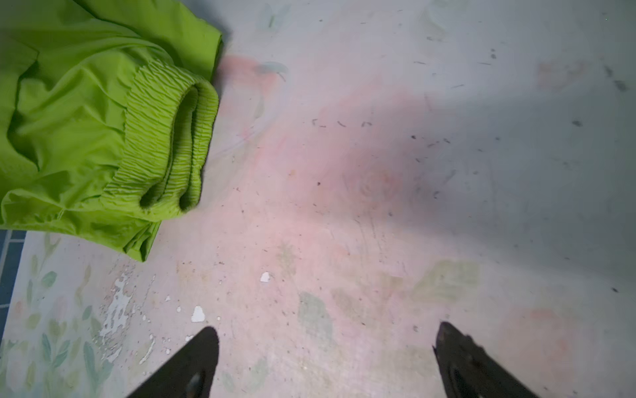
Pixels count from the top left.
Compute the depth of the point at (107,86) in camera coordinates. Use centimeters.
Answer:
Looks like 24.6 centimeters.
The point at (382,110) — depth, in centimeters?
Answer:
Somewhere near 21.0 centimeters.
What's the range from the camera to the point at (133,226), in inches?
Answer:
Maybe 11.6 inches.
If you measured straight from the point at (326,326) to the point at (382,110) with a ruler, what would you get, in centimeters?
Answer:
Just about 19.3 centimeters.
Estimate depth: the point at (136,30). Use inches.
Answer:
The depth is 10.7 inches.
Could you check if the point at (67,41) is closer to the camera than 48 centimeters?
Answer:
Yes.
